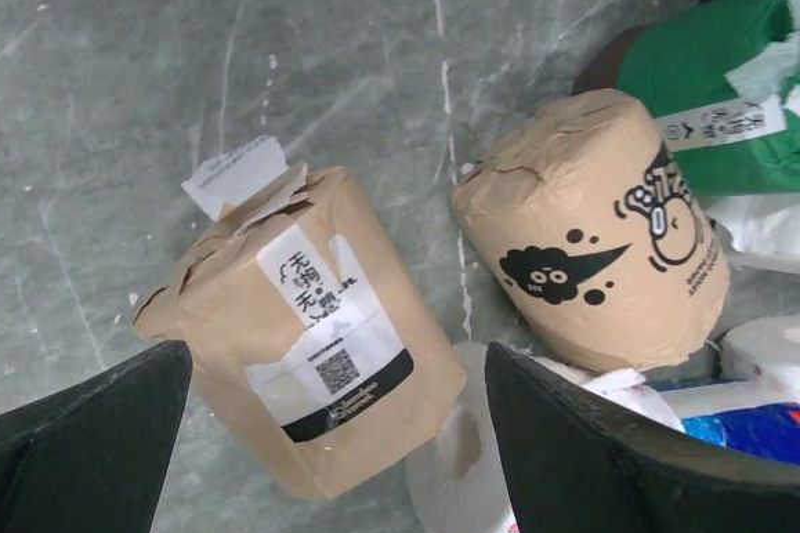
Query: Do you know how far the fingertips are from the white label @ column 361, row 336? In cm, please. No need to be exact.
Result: 7
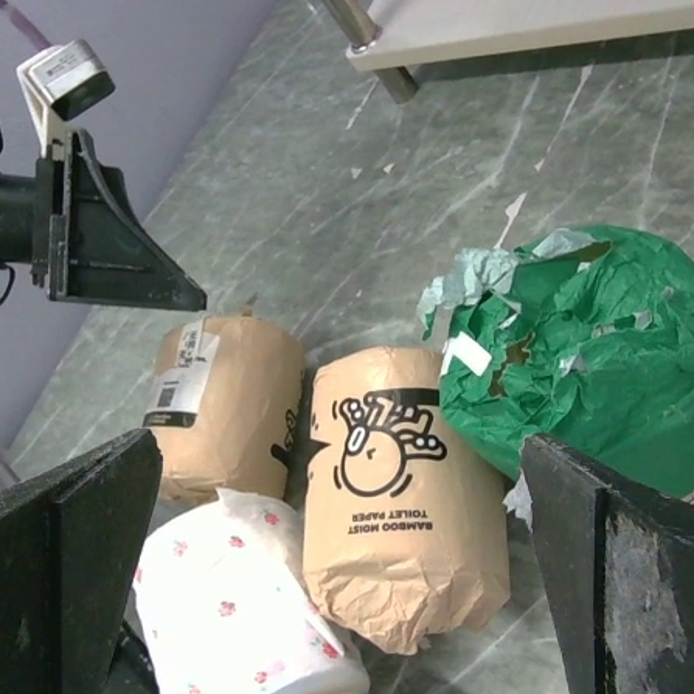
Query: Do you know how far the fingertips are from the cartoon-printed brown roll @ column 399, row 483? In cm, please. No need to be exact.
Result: 14
